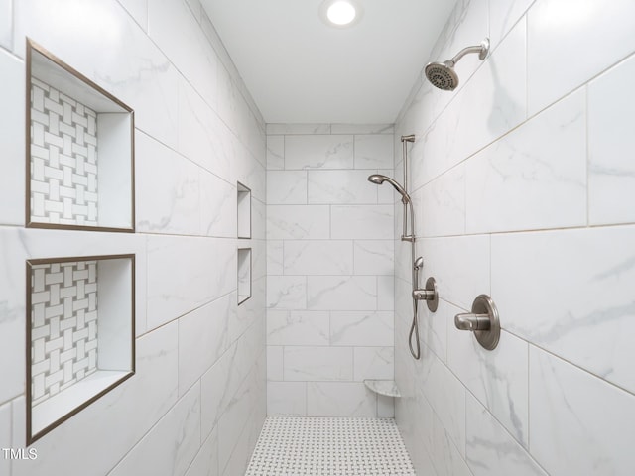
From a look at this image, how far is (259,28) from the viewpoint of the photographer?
4.79ft

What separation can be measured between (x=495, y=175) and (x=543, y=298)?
1.29 feet

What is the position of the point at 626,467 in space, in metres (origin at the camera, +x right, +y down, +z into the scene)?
(0.52, 0.38, 0.55)

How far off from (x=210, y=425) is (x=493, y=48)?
1.72 meters

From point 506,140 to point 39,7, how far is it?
1067mm

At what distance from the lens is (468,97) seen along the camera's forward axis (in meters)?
1.17

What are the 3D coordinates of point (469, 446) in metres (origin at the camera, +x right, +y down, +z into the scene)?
(0.54, 0.74, 1.17)

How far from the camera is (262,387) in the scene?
8.17 feet

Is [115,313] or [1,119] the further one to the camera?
[115,313]

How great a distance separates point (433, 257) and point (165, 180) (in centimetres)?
123

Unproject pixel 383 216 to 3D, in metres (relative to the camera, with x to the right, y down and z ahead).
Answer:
(0.53, -0.17, 2.65)

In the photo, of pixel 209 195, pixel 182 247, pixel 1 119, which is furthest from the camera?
pixel 209 195

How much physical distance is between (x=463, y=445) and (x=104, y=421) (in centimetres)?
118

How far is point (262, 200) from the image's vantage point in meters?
2.54

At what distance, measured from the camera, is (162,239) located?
100 centimetres

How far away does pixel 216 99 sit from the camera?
59.1 inches

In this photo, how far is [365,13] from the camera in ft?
4.47

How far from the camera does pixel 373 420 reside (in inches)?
102

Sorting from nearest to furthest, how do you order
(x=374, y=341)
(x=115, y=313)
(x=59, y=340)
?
1. (x=59, y=340)
2. (x=115, y=313)
3. (x=374, y=341)

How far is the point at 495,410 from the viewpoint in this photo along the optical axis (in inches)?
38.7

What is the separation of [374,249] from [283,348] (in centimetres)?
108

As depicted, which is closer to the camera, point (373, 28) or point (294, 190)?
point (373, 28)

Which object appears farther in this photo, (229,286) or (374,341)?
(374,341)
